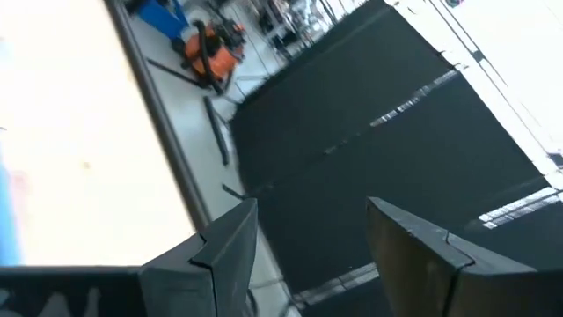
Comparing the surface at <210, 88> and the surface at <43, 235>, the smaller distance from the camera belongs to the surface at <43, 235>.
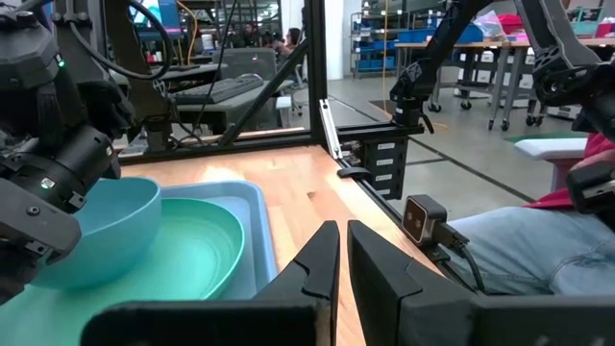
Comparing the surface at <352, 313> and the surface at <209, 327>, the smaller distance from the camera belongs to the surface at <209, 327>.
